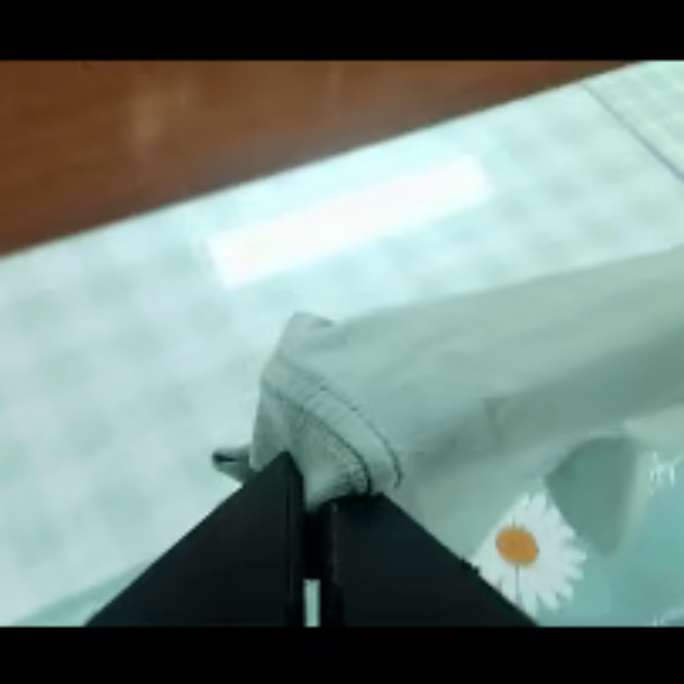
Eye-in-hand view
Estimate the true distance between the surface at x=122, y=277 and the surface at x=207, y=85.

roughly 27.7 cm

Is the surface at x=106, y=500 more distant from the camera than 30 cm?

yes

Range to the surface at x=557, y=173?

roughly 99.8 cm

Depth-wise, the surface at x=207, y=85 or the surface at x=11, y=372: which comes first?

the surface at x=11, y=372

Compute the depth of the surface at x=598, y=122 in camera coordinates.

roughly 106.2 cm

